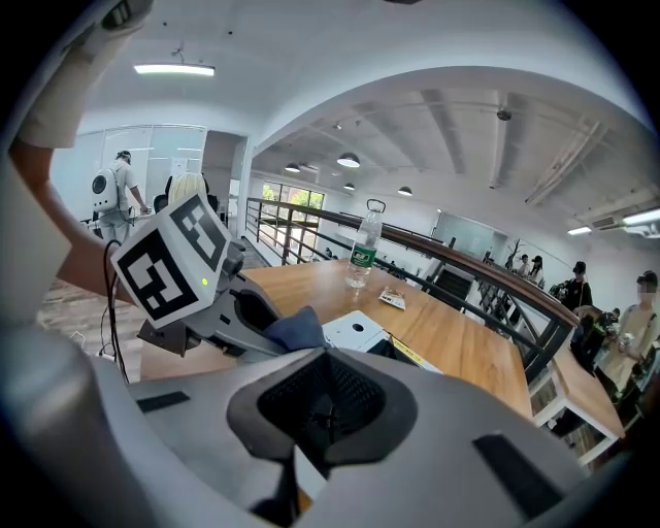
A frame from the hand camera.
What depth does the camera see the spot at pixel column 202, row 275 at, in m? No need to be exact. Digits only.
0.08
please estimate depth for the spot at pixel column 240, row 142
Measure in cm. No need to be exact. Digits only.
279
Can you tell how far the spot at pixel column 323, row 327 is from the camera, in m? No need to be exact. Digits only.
0.27
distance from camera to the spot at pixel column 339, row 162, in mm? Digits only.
3074
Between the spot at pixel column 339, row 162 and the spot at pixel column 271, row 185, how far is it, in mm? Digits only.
3564
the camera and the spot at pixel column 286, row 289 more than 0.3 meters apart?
Yes
